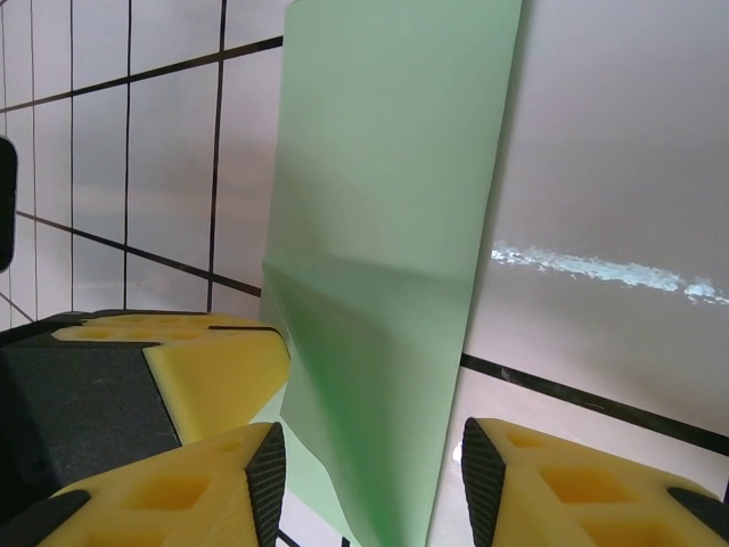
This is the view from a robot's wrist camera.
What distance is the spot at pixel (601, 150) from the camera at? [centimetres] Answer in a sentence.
The z-distance from the camera to the spot at pixel (601, 150) is 10.2 cm.

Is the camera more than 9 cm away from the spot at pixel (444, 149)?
Yes.

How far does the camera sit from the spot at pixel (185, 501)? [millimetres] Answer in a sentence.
The spot at pixel (185, 501) sits 71 mm from the camera.

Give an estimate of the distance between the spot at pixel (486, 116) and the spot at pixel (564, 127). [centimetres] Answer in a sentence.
In the real scene, the spot at pixel (486, 116) and the spot at pixel (564, 127) are separated by 2.1 cm, point to point.

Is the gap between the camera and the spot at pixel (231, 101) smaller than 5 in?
No.

